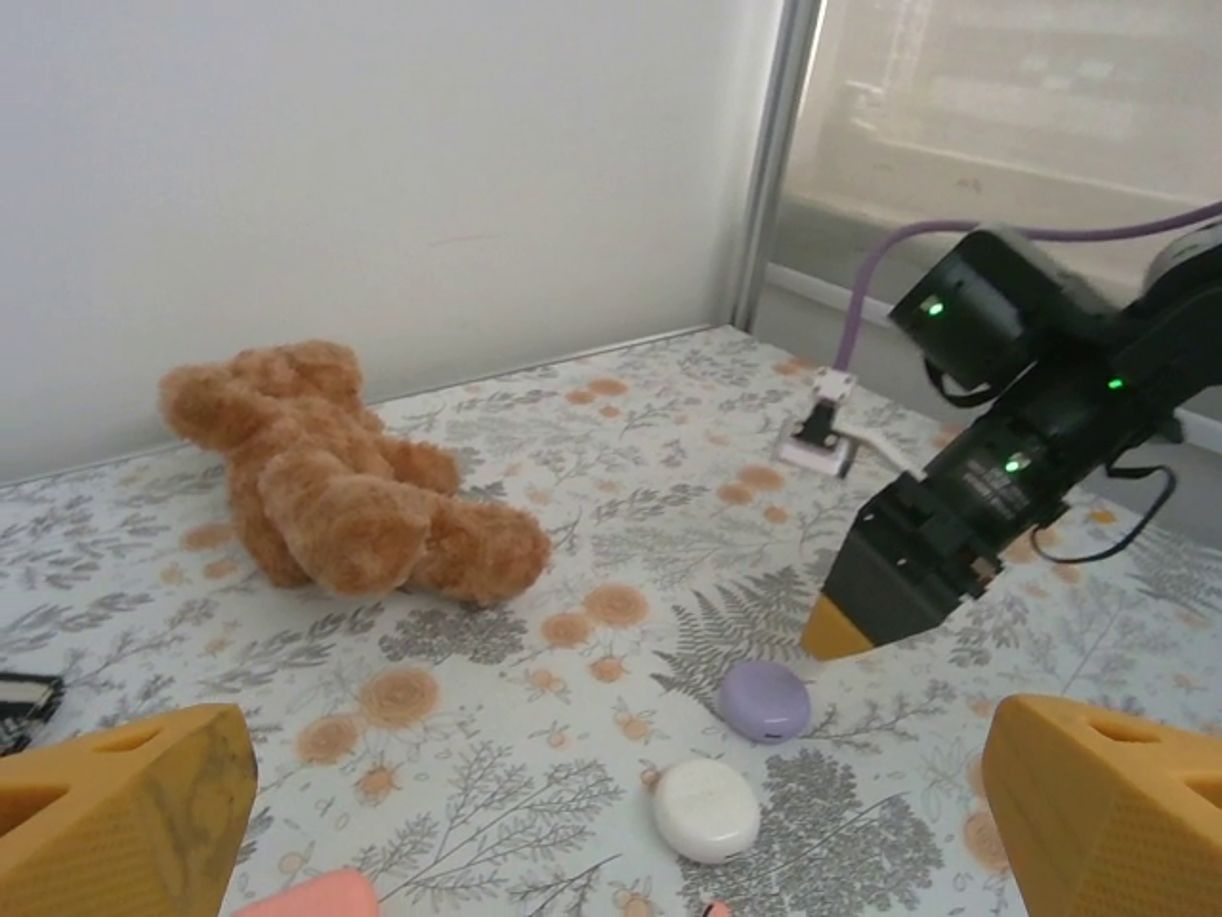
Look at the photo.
With fingers that open to 8.4 cm, is the lilac charging case at x=766, y=702 too wide for the gripper to close around it?
no

In the image, is the teddy bear down or up with respect to the lilac charging case at x=766, y=702?
up

Which horizontal direction does the teddy bear take toward the lilac charging case at x=766, y=702 in this image, right or left?
right

